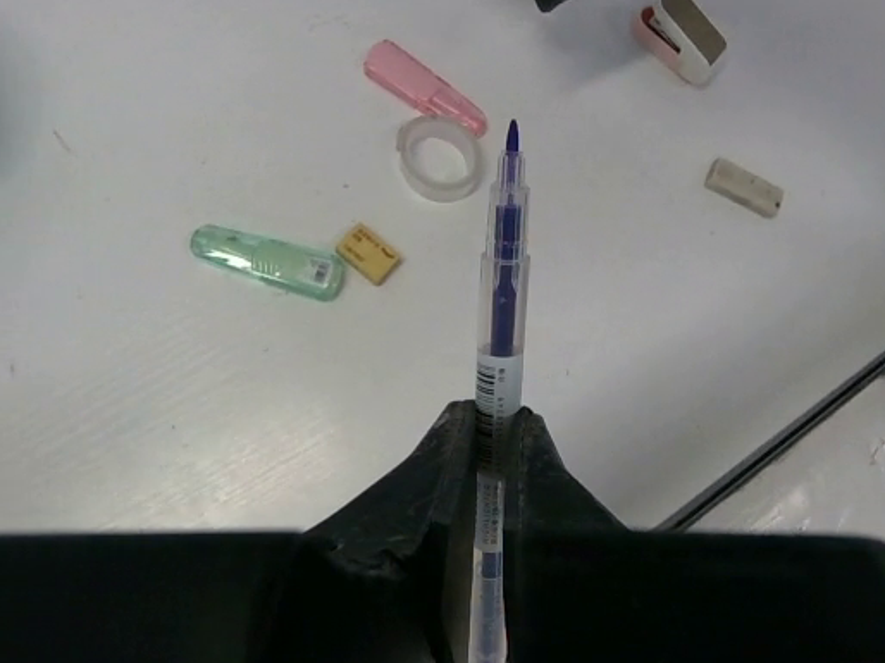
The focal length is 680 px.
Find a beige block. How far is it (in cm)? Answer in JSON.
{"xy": [742, 186], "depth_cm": 46.8}
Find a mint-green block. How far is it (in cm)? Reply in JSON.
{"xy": [266, 262], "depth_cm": 38.4}
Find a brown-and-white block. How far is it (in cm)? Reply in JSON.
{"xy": [679, 35], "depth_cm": 45.3}
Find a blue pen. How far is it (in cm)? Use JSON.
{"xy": [503, 255], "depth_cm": 12.4}
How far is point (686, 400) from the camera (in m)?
0.44
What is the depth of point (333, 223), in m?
0.41
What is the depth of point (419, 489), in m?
0.10
